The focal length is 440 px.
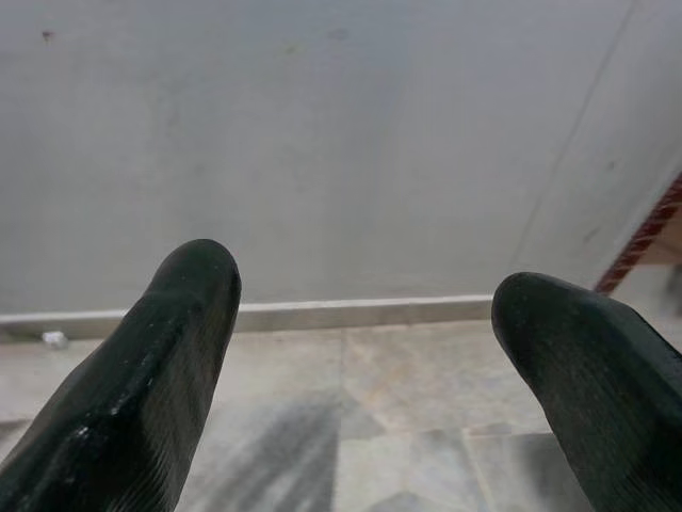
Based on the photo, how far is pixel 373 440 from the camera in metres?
0.855

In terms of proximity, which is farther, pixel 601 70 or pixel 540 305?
pixel 601 70

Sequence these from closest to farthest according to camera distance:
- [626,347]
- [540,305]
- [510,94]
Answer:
1. [626,347]
2. [540,305]
3. [510,94]

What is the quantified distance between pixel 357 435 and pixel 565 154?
700 millimetres

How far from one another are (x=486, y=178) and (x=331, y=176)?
0.313m

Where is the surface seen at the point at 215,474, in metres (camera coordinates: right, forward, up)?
(-0.228, 0.775, -0.398)

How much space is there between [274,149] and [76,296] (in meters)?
0.497

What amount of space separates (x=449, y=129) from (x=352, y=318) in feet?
1.577

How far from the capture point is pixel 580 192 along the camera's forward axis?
92.8 cm

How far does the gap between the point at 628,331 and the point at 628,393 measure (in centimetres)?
1.1

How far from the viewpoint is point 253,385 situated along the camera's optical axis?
0.901 m

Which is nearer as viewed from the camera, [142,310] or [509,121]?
[142,310]

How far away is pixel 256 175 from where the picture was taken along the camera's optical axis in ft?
2.592

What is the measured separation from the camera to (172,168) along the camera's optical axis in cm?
76.0

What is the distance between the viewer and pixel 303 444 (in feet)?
2.728

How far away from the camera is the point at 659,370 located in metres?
0.061

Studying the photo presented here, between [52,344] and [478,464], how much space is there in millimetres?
900

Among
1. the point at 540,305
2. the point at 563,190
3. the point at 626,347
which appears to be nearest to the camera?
the point at 626,347

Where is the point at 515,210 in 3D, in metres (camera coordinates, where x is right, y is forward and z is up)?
(0.371, 0.924, 0.092)

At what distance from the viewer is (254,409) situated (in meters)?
0.866

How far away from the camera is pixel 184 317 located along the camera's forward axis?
0.226 ft

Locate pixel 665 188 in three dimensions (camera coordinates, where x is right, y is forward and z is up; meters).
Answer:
(0.704, 0.931, 0.142)

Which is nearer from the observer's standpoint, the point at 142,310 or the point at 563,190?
the point at 142,310
